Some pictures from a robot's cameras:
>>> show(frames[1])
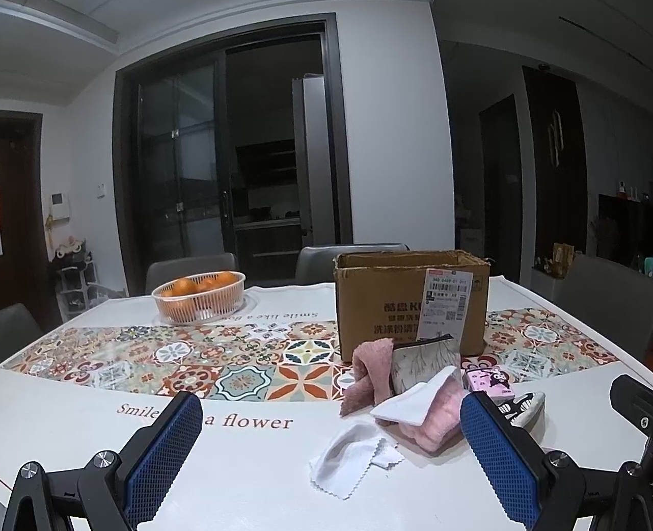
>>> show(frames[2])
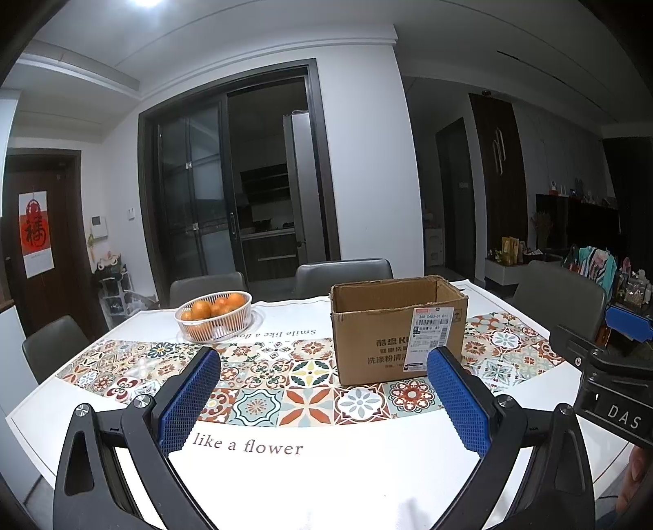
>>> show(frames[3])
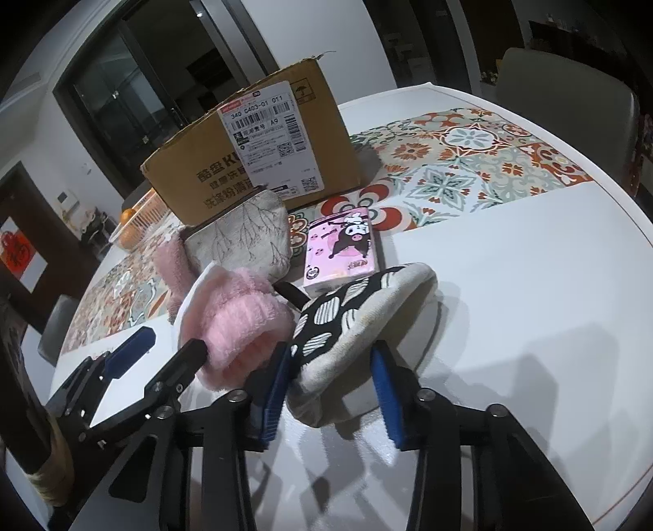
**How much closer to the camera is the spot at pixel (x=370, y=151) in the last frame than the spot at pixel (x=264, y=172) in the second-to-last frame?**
3174mm

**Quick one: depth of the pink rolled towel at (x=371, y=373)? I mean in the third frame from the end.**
344mm

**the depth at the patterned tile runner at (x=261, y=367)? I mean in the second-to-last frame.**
518mm

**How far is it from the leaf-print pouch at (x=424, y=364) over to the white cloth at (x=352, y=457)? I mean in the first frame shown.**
151mm

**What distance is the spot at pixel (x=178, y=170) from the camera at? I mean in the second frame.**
1653mm

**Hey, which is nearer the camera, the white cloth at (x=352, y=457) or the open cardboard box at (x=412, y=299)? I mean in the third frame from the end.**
the white cloth

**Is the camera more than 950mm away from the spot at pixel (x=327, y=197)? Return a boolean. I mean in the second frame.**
true

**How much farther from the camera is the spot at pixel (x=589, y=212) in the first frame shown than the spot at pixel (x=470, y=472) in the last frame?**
2147mm

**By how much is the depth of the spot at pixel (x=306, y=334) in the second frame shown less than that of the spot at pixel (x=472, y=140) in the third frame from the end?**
2794mm

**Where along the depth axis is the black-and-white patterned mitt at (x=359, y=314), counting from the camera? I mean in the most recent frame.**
108mm

